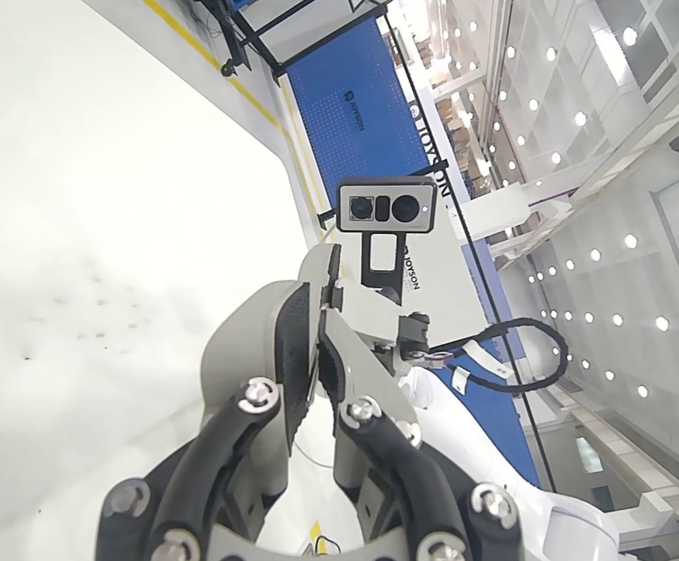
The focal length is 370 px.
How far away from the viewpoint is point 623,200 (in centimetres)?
487.6

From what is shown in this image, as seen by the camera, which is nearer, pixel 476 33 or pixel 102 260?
pixel 102 260

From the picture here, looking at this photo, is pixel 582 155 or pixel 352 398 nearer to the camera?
pixel 352 398

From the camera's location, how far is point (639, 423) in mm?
5385

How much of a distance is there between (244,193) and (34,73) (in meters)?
0.289

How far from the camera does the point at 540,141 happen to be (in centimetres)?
564.3

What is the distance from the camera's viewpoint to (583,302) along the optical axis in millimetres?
6047

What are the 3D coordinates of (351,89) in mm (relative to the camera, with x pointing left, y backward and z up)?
(-95, -3333, 1629)

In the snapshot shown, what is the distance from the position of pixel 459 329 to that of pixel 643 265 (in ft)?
11.776

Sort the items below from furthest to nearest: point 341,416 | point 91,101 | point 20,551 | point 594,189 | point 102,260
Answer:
point 594,189 → point 91,101 → point 102,260 → point 20,551 → point 341,416

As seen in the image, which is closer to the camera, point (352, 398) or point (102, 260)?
point (352, 398)

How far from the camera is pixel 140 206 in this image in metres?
0.321

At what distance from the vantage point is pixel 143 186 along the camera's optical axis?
334 millimetres

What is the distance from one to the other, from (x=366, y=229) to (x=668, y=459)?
6.637 metres

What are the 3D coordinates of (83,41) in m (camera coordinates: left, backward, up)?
(0.226, -0.318, 0.212)

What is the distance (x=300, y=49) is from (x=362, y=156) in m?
1.129

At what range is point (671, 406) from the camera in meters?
4.799

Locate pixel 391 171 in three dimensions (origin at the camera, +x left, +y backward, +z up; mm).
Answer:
(-427, -3206, 897)

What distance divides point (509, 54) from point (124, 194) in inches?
252.77

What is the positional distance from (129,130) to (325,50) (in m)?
3.600

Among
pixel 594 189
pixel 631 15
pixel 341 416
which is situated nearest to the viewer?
pixel 341 416

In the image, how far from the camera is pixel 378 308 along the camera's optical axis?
0.175m

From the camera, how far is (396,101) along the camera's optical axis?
3.223 m
